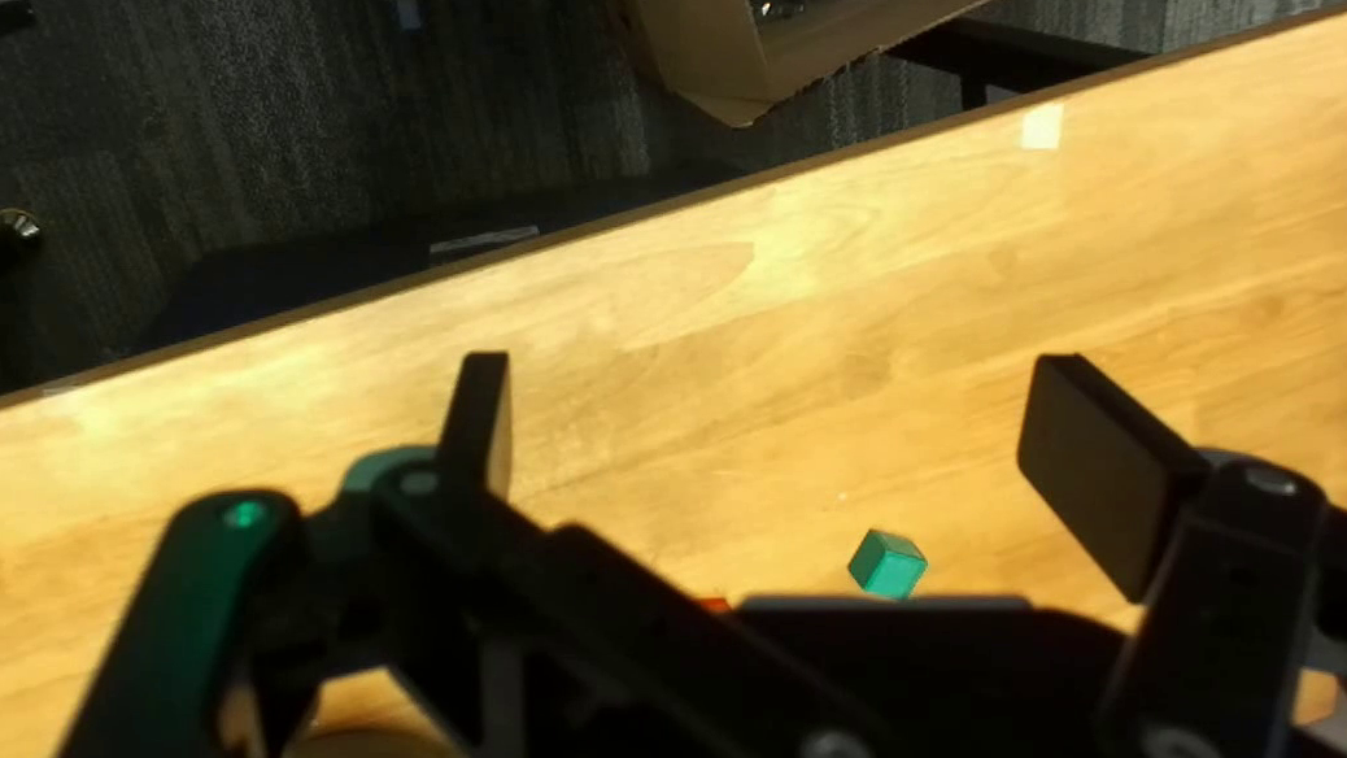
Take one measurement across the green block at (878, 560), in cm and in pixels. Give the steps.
Actual span ≈ 4.8 cm
Edges: (857, 547), (918, 585)
Span in pixels = √((918 - 857)² + (585 - 547)²) = 72 px
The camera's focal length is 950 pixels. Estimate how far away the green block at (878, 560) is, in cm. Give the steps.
Distance from the camera = focal length × actual span / span in pixels = 950 × 4.8 / 72 = 63.3 cm
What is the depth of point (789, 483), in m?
0.589
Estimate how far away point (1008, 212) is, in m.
0.538
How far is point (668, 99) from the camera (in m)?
1.233
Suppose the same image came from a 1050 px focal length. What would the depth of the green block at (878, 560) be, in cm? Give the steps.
Distance from the camera = focal length × actual span / span in pixels = 1050 × 4.8 / 72 = 70.0 cm
